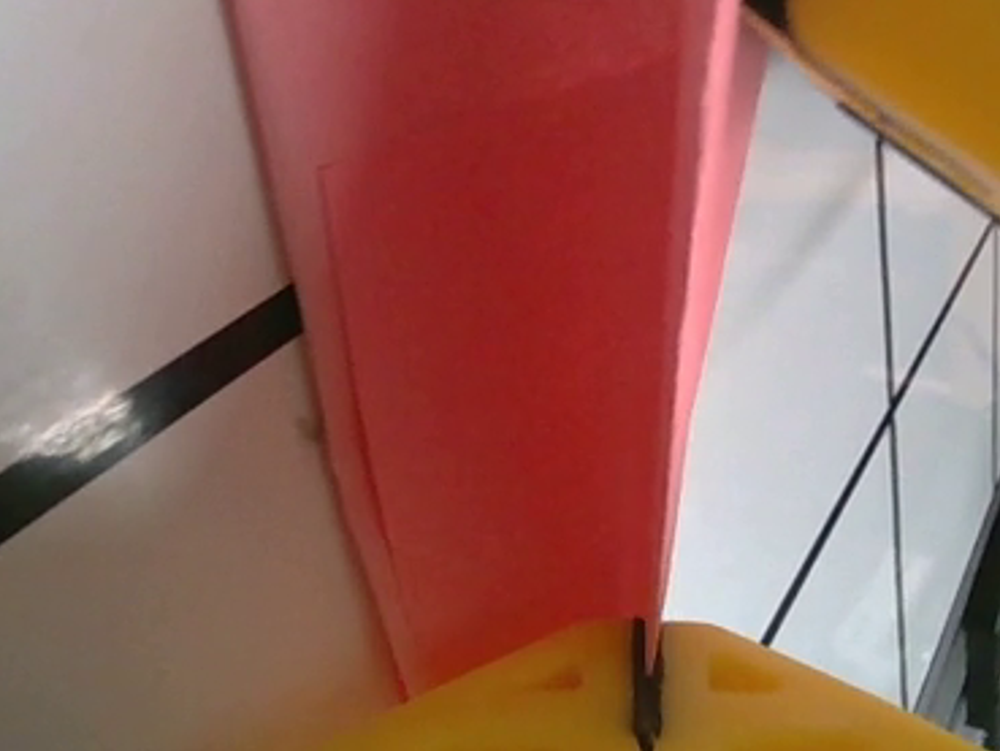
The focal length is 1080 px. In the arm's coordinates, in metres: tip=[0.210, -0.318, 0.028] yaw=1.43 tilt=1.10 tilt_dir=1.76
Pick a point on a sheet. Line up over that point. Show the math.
Sheet: at (502, 172)
Spot straight below the gripper: (536, 644)
Offset right in the picture ≈ -0.009 m
Offset up in the picture ≈ 0.044 m
Picture right, in the arm's axes = (cos(yaw), sin(yaw)) = (cos(1.43), sin(1.43)) = (0.140, 0.990)
Picture up, in the arm's axes = (-sin(yaw), cos(yaw)) = (-0.990, 0.140)
Move = offset right × picture right + offset up × picture up = -0.009 × (0.140, 0.990) + 0.044 × (-0.990, 0.140) = (-0.045, -0.003) m
Target = tip + move = (0.210, -0.318) + (-0.045, -0.003) = (0.165, -0.321) m
Length of the move = √((-0.045)² + (-0.003)²) = 0.045 m
Already lined up (within 0.02 m)? 0.045 ≥ 0.02, so no
